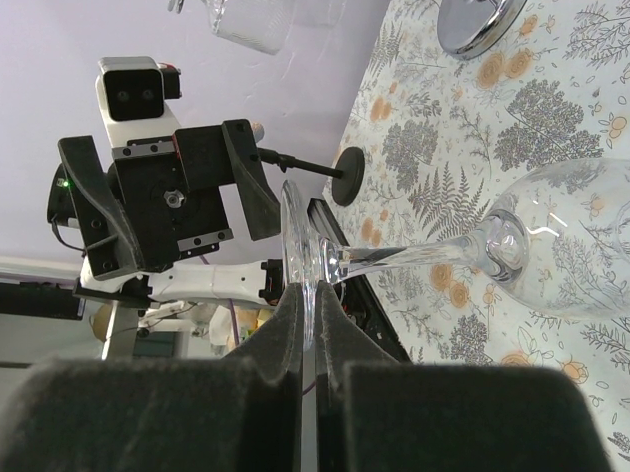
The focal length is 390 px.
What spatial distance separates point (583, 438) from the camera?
1.18 inches

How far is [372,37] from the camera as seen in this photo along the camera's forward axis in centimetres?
78.4

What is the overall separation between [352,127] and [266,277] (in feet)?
1.191

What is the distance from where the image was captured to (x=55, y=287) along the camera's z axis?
2.858 feet

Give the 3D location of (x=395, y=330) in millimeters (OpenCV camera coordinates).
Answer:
(110, 129, 533)

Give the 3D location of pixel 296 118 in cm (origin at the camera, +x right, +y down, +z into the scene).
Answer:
(-3.9, -25.1, 84.1)

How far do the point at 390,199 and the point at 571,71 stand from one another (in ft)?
0.982

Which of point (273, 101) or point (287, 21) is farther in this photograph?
point (273, 101)

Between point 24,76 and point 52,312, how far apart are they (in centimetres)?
58.0

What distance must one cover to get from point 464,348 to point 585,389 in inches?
5.10

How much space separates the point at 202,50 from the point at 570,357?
74.4 cm

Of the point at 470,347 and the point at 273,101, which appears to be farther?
the point at 273,101

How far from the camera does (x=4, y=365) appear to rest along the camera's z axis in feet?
8.662

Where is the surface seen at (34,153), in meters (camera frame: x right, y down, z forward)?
(-0.545, -0.160, 0.756)

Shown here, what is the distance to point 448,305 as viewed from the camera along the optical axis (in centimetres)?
44.3

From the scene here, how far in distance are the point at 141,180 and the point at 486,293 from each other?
13.17 inches

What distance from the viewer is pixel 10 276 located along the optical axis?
2.783ft

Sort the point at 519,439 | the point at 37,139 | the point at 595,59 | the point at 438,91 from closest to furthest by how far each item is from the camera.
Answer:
the point at 519,439
the point at 595,59
the point at 438,91
the point at 37,139

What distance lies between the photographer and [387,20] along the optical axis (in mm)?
725

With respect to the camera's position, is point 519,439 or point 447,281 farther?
point 447,281

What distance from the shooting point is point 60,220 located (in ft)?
1.098

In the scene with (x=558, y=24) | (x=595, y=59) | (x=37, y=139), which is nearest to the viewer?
(x=595, y=59)

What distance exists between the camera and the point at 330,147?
2.918 feet
